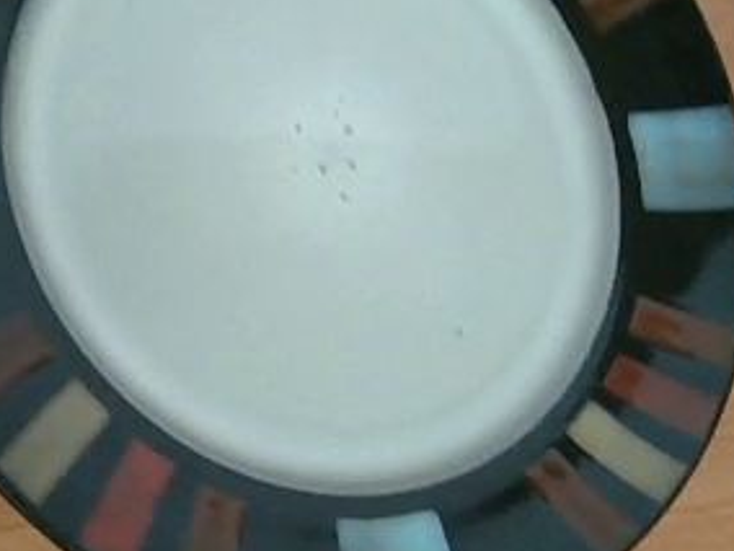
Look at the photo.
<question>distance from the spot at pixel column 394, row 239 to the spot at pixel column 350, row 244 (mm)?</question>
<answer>12 millimetres</answer>
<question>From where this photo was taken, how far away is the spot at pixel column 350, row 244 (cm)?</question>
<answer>24.4 centimetres</answer>
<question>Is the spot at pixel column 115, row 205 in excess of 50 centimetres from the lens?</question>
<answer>nope</answer>
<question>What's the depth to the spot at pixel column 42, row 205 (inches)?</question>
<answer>8.1 inches</answer>
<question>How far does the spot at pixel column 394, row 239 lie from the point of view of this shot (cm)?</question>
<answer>25.0 centimetres</answer>
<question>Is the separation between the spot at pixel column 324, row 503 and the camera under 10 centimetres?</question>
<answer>nope</answer>
